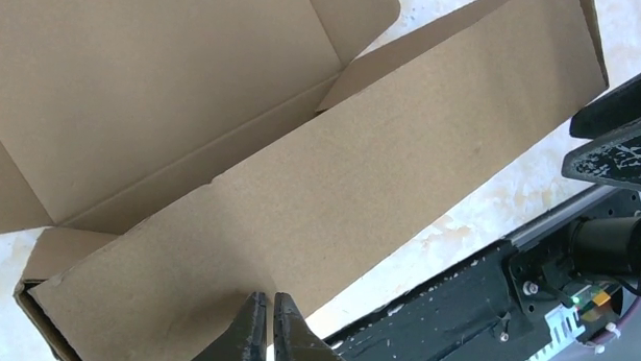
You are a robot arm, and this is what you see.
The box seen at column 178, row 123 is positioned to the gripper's left.
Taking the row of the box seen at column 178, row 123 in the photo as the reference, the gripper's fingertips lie below it.
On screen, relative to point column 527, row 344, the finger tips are higher.
